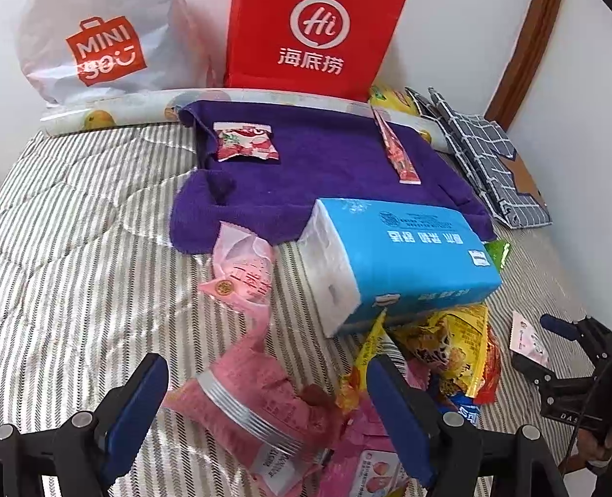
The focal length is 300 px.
Input: Estimate the camera's range to the long red stick snack at (395, 153). In centimetres, please. Answer in JSON.
Output: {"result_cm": 38.1}
Input: Estimate the distance between the camera and the red-white candy packet at (245, 143). In centimetres, please. Answer in JSON.
Output: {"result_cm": 30.3}
Input: The pink crinkled snack bag at (252, 408) nearer to the lens than pixel (298, 316)? Answer in JSON.
Output: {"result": true}
Input: please estimate depth for pixel (308, 78)
In centimetres, please. Answer in JSON.
Output: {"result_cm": 40.4}
